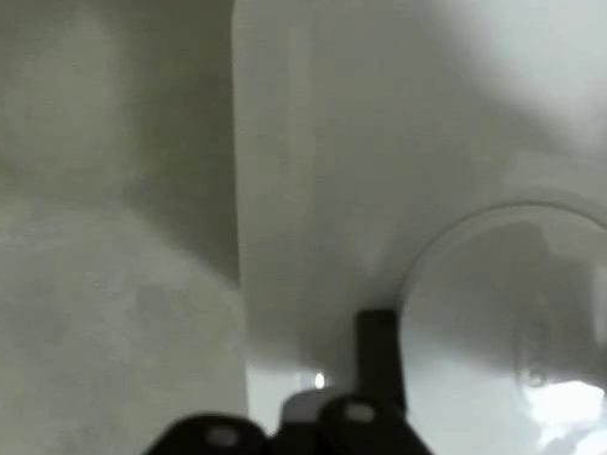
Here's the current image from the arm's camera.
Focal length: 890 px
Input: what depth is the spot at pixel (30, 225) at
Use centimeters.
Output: about 34.2 centimeters
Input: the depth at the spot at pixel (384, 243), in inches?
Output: about 6.9 inches
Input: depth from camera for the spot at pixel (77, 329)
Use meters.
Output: about 0.350 meters
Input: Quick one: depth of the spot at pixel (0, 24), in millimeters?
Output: about 327 millimeters
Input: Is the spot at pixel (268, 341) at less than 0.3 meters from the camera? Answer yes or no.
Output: yes
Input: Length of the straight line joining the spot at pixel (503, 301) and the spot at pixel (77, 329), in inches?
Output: about 8.8 inches
